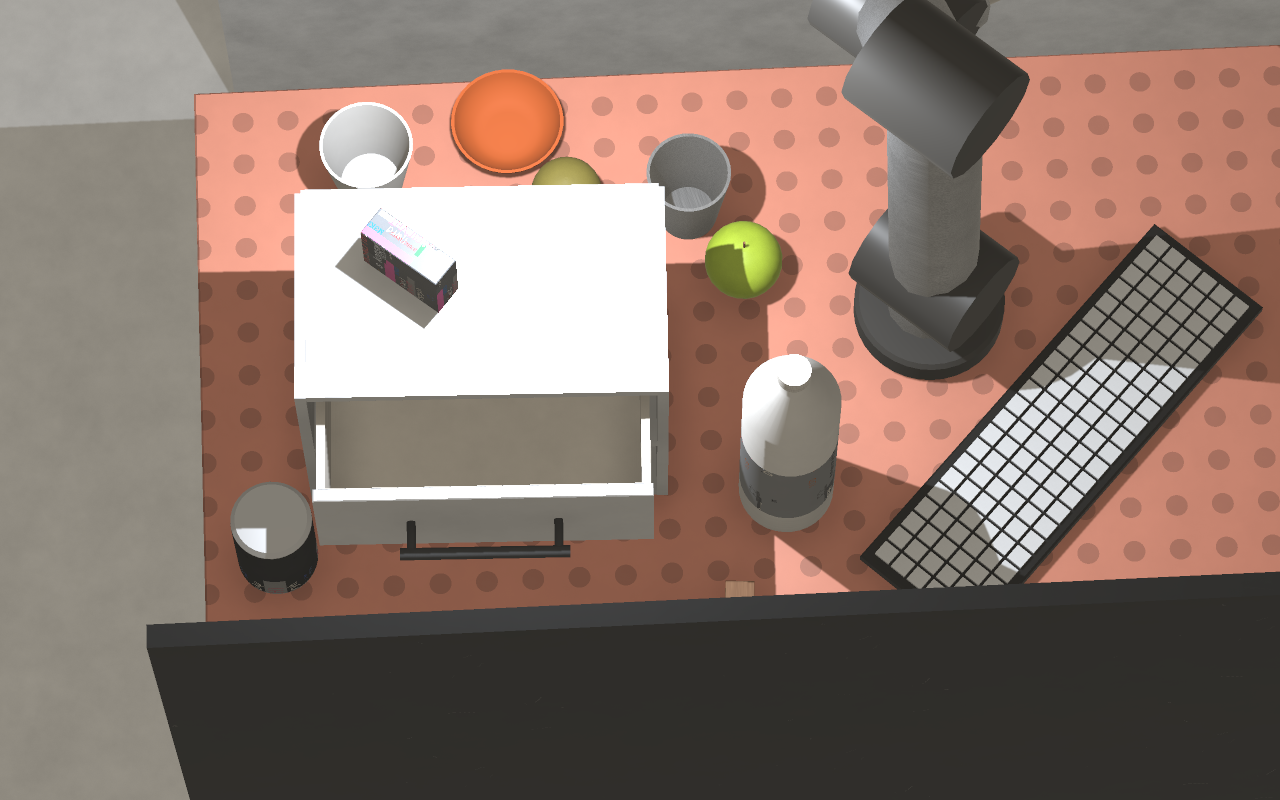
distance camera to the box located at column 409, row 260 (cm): 479
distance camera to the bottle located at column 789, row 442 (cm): 485
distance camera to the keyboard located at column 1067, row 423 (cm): 509
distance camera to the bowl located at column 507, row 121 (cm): 521
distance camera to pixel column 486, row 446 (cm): 494
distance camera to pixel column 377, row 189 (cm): 489
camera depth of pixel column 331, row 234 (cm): 487
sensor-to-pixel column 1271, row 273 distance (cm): 516
